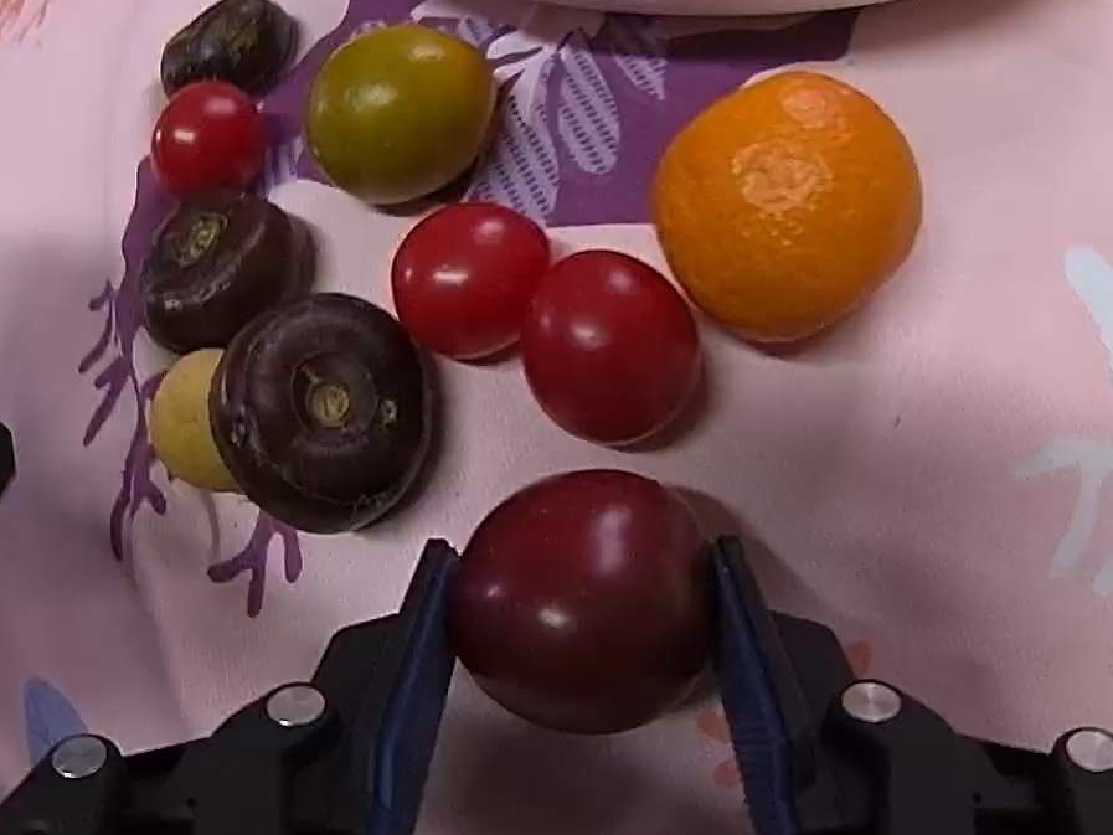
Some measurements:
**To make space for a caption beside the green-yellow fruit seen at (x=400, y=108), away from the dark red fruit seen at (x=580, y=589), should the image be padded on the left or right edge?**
left

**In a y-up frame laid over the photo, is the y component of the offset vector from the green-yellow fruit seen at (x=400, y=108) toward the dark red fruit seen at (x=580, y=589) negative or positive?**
negative

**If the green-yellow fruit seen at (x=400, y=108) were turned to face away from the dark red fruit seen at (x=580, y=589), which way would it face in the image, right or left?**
left

